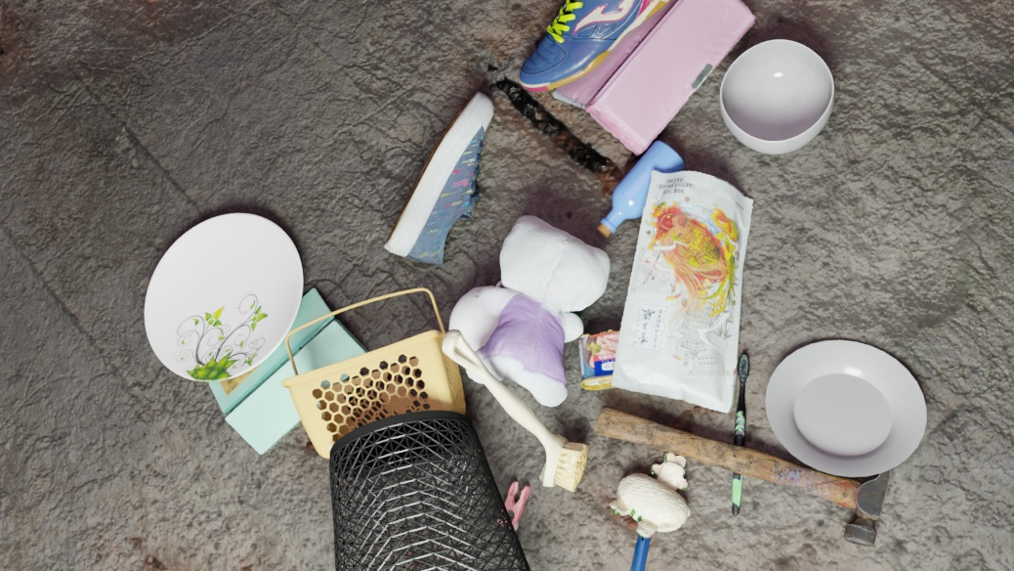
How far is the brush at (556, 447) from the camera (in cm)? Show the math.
Opposite edges: (441, 347), (583, 475)
Real size parallel to the image plane ≈ 20.5 cm
Apparent size = sqrt((583 - 441)^2 + (475 - 347)^2) = 191 px
Focal length ≈ 900 px
Distance = focal length * real size / apparent size = 900 * 20.5 / 191 = 96.6 cm
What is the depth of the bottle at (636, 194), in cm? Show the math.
Opposite edges: (674, 149), (599, 231)
Real size parallel to the image plane ≈ 13.5 cm
Apparent size = sqrt((674 - 599)^2 + (231 - 149)^2) = 111 px
Distance = focal length * real size / apparent size = 900 * 13.5 / 111 = 109.5 cm
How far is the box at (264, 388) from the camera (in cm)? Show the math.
Opposite edges: (229, 426), (340, 321)
Real size parallel to the image plane ≈ 19.3 cm
Apparent size = sqrt((340 - 229)^2 + (426 - 321)^2) = 153 px
Distance = focal length * real size / apparent size = 900 * 19.3 / 153 = 113.5 cm
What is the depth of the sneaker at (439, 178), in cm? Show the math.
Opposite edges: (492, 102), (412, 260)
Real size parallel to the image plane ≈ 22.5 cm
Apparent size = sqrt((492 - 412)^2 + (260 - 102)^2) = 177 px
Distance = focal length * real size / apparent size = 900 * 22.5 / 177 = 114.4 cm
